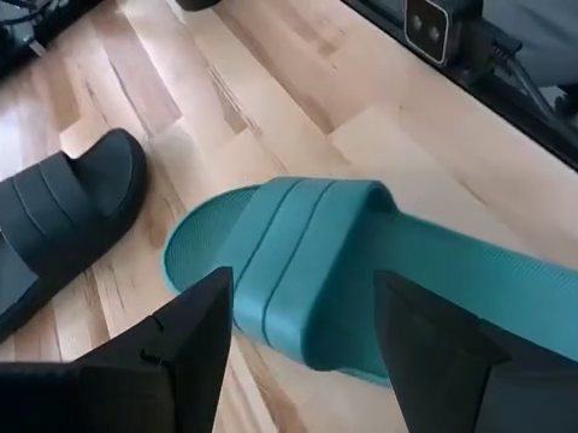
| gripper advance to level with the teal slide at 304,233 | 9.8 cm. |
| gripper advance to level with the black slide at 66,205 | 19.2 cm. |
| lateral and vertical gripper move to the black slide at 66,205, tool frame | Left by 17.2 cm, then down by 3.7 cm. |
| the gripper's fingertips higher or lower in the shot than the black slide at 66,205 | Lower. |
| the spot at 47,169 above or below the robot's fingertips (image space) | Above. |
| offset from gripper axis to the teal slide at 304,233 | Right by 0.6 cm, then down by 2.3 cm. |
